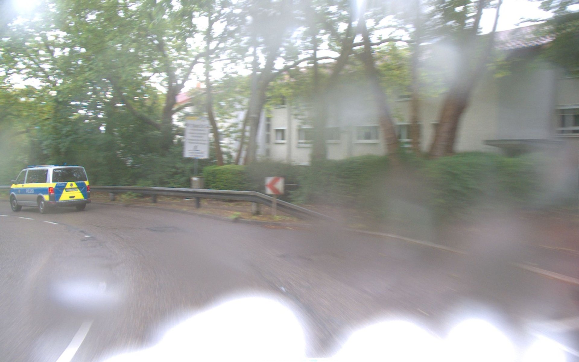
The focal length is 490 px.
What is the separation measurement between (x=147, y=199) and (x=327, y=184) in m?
12.2

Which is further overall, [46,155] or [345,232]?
[46,155]

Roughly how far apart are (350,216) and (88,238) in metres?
7.35

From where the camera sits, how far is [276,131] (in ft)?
127

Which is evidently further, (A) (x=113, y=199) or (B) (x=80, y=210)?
(A) (x=113, y=199)

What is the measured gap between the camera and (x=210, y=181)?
74.3ft

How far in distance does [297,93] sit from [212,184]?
33.5 feet

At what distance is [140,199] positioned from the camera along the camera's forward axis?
85.0ft

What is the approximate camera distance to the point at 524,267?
24.2 feet

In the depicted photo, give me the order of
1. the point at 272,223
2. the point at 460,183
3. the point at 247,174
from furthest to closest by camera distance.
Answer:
the point at 247,174
the point at 272,223
the point at 460,183

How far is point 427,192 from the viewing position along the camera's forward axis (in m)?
11.7

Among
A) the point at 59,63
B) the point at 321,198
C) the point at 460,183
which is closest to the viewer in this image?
the point at 460,183

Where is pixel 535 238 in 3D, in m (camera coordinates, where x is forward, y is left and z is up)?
(10.10, -4.99, -1.19)

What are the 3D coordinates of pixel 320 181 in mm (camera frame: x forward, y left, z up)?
(17582, -944, -126)

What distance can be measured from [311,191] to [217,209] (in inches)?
144

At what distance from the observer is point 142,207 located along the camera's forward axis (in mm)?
21791

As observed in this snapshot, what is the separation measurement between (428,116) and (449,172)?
55.7 feet

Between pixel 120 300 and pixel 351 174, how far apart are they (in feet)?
34.7

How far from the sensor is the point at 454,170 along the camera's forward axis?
11579 mm

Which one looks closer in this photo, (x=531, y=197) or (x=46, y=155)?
(x=531, y=197)

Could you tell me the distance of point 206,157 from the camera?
24275mm

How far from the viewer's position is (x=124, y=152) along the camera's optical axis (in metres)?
27.8

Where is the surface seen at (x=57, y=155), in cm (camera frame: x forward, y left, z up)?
(3084, 1500, 138)
